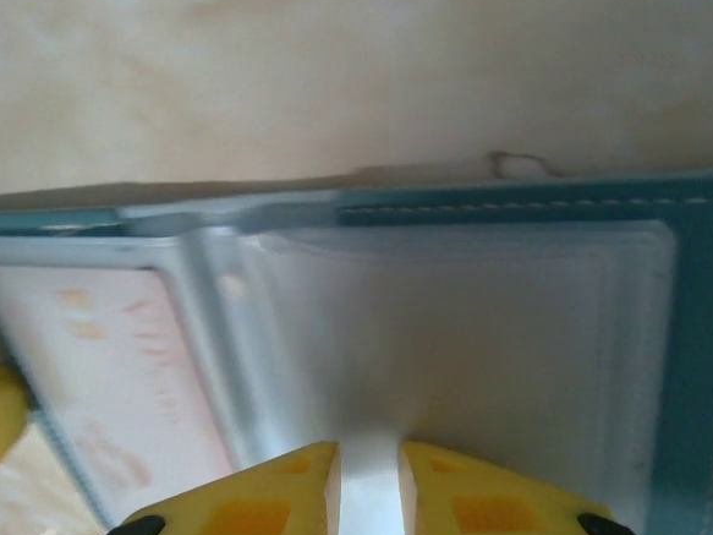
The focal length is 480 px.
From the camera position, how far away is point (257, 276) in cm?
8.6

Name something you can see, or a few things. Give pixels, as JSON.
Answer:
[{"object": "clear sleeve", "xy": [467, 327]}]

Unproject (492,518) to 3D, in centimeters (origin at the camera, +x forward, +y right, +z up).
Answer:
(7.0, 2.0, -3.7)

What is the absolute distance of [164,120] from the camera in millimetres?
84

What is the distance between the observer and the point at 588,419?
0.253 ft

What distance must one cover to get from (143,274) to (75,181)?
0.080 ft

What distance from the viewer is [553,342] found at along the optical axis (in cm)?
7.4

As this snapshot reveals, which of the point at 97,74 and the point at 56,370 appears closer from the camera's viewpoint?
the point at 97,74

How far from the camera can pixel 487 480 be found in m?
0.071

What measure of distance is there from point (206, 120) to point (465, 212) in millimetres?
45

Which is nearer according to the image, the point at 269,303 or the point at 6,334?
the point at 269,303

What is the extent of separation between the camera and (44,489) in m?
0.163

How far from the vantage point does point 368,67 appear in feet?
0.223

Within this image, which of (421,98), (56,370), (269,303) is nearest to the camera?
(421,98)

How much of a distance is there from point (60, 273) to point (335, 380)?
62 millimetres

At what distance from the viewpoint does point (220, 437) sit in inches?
4.07

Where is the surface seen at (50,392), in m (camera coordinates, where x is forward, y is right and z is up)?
(0.121, -0.077, -0.031)

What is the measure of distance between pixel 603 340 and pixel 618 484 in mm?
29
